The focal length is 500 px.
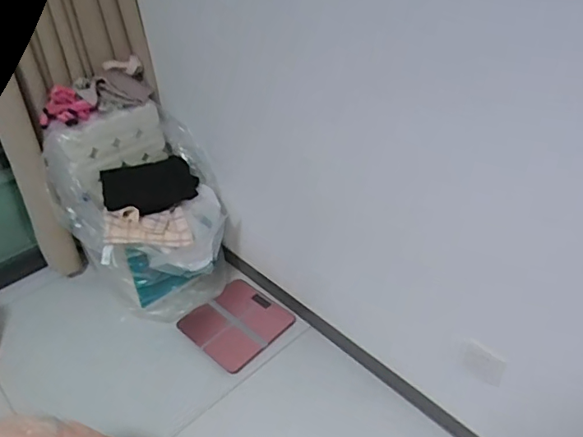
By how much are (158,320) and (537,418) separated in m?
1.095

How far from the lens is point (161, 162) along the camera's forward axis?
5.228ft

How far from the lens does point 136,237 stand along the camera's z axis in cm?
139.3

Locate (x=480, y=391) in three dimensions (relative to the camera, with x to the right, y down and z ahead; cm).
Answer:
(41.8, 38.2, 109.6)

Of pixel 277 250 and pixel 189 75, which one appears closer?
pixel 189 75

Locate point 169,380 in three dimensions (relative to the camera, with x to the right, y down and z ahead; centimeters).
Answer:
(-33.8, 45.1, 138.0)

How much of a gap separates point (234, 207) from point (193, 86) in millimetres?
405

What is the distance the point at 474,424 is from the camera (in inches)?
45.86

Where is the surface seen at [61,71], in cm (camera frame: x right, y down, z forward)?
(-67.5, -43.0, 145.6)

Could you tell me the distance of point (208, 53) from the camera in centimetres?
122.9

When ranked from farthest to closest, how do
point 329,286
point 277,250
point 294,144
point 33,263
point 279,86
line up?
point 33,263, point 277,250, point 329,286, point 294,144, point 279,86

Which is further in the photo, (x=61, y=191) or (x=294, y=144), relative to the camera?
(x=61, y=191)

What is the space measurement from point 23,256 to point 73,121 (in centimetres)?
62.2

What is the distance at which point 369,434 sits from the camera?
4.276ft

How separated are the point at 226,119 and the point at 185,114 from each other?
8.30 inches

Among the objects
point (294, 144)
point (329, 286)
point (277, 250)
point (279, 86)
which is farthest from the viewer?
point (277, 250)

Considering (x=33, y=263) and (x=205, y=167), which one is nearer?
(x=205, y=167)

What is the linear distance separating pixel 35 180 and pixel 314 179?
829 mm

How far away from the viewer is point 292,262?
4.939ft

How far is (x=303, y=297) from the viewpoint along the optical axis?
1.515m

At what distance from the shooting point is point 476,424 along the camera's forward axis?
1.160 meters

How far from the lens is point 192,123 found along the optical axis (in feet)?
5.046

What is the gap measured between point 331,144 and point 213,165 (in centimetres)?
53.0
